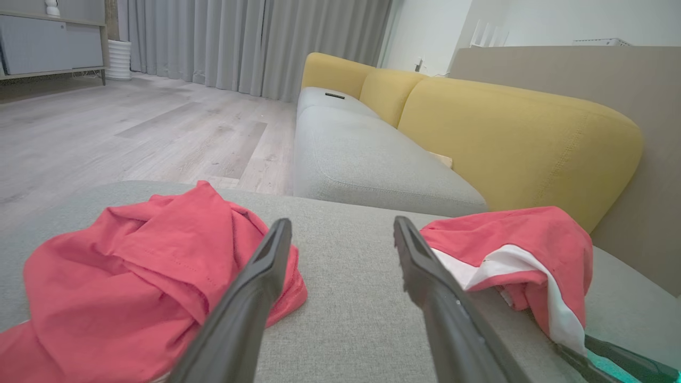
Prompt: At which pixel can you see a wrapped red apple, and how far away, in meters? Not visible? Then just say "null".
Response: null

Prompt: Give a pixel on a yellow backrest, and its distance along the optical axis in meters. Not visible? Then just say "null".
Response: (511, 139), 0.812 metres

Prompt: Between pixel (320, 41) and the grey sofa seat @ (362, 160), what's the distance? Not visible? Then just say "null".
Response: Roughly 3.183 metres in a straight line.

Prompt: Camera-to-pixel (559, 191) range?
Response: 0.697 metres.

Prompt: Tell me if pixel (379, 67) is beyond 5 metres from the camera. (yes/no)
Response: No.

